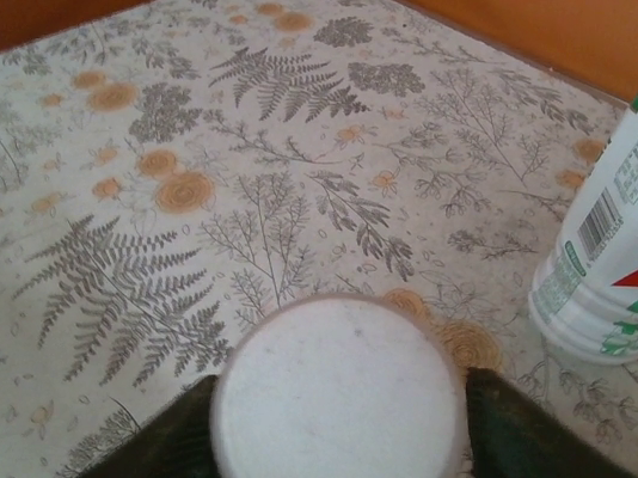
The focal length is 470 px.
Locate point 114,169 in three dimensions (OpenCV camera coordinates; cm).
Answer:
(-15.2, -5.2, 35.2)

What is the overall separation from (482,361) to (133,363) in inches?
7.29

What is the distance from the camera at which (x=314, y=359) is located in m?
0.074

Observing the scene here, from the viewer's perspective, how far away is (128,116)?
392 mm

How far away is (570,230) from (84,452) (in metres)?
0.250

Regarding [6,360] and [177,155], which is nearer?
[6,360]

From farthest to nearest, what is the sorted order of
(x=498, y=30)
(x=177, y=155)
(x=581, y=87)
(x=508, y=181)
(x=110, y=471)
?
1. (x=498, y=30)
2. (x=581, y=87)
3. (x=177, y=155)
4. (x=508, y=181)
5. (x=110, y=471)

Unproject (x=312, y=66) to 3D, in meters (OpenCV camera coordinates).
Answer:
(-0.006, -0.159, 0.428)

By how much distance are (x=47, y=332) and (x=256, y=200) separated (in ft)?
0.483

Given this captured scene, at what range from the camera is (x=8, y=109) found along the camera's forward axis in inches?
16.06

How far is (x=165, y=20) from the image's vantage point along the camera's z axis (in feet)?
1.634

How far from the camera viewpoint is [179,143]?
1.202ft

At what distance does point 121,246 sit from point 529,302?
250 millimetres

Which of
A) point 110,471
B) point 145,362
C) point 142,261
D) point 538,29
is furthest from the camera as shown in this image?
point 538,29

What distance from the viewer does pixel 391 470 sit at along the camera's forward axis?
6.6cm

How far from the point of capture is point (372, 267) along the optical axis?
0.282m

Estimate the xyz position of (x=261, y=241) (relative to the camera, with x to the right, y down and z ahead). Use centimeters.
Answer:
(-3.7, 0.2, 30.0)

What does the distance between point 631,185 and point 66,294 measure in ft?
0.966

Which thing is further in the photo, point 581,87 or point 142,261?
point 581,87

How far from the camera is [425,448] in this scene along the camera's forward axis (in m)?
0.067

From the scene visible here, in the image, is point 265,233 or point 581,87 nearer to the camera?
point 265,233

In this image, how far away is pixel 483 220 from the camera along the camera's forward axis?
0.301 metres

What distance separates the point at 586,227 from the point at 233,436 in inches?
7.15
